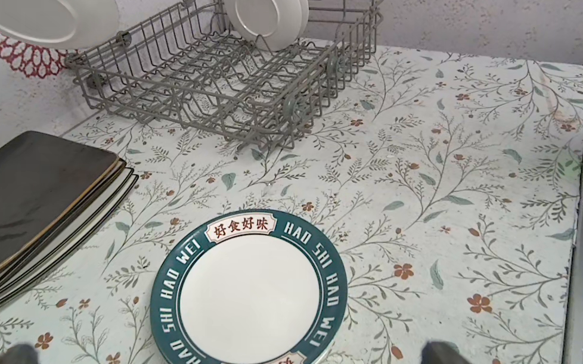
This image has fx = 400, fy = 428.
> Kindly provide the distance between the spot at pixel (x=531, y=243) and the dish rack at (x=222, y=79).
542 millimeters
> Kindly provide the distance between the spot at pixel (x=5, y=218) and the spot at pixel (x=462, y=242).
499 millimeters
> Kindly provide the distance between the spot at pixel (x=365, y=243) and the spot at pixel (x=292, y=71).
408 millimeters
> Kindly provide the distance between the spot at pixel (x=470, y=100) and the spot at pixel (x=12, y=151).
669 millimeters
